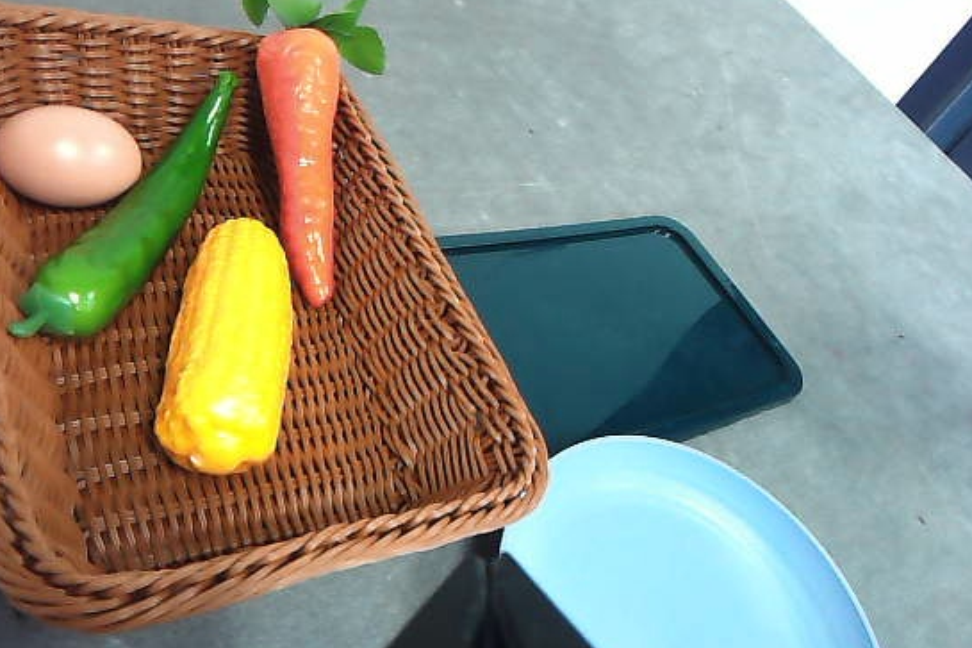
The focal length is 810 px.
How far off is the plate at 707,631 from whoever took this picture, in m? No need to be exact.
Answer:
Roughly 0.39 meters from the viewpoint.
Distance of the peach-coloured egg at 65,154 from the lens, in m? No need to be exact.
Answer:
0.35 meters, roughly.
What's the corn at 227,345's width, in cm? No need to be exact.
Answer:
Probably around 5 centimeters.
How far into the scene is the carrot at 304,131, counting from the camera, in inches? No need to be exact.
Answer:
16 inches, roughly.
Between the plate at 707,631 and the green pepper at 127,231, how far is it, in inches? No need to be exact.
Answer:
I'd say 13 inches.
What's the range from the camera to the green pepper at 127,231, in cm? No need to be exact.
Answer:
Somewhere near 34 centimeters.
